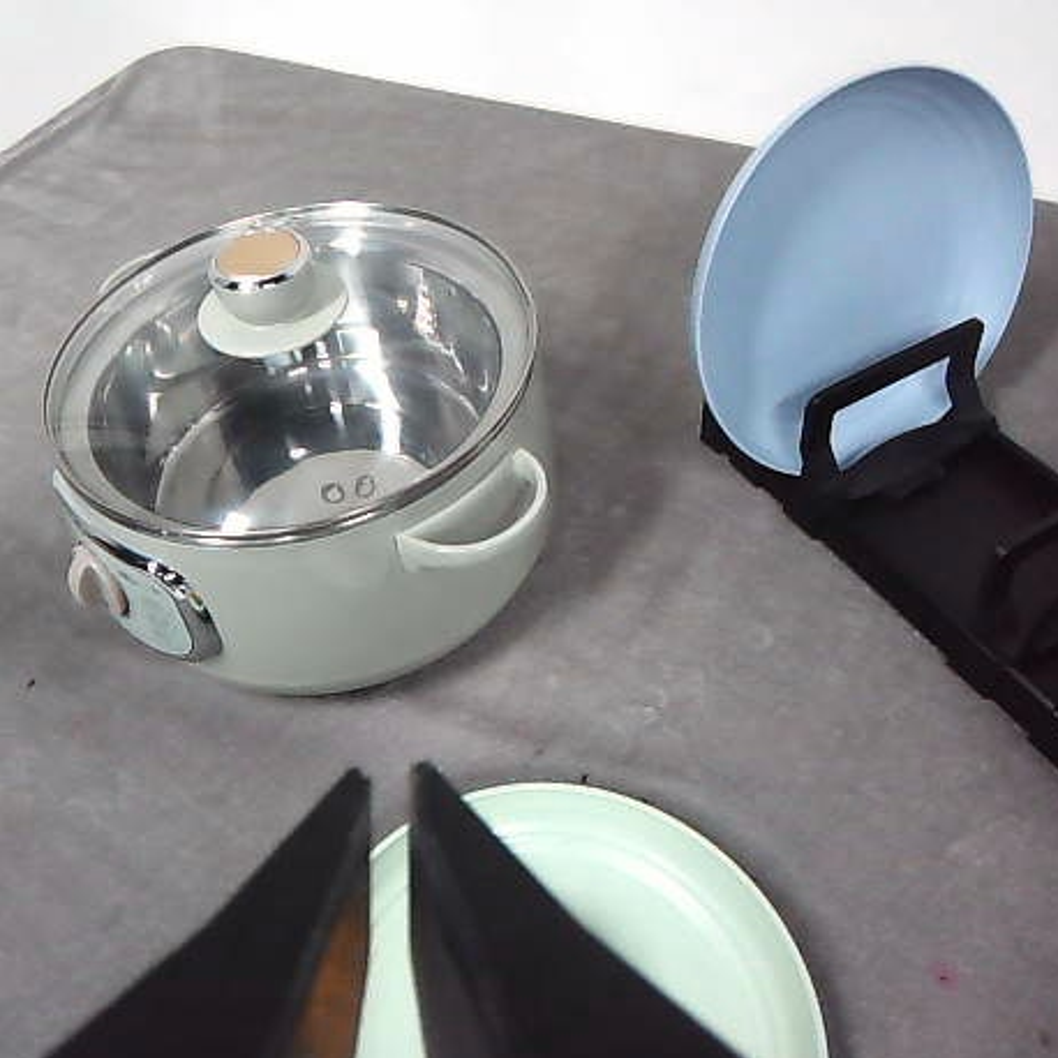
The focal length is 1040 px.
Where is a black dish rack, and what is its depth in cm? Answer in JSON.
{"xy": [969, 532], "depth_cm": 53.1}
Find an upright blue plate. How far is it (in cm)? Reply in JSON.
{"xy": [865, 232], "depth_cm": 52.9}
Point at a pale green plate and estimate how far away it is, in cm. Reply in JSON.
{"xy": [668, 927], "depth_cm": 43.1}
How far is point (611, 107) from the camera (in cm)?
84.5
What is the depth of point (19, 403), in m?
0.730
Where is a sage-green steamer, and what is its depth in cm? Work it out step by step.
Pixel: (347, 627)
Endpoints: (51, 479), (542, 424)
Apparent span = sqrt((542 - 51)^2 + (479 - 424)^2) = 494 px
True span ≈ 23.0 cm
Depth = focal length * true span / apparent span = 1040 * 23.0 / 494 = 48.4 cm
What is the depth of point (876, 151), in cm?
50.8
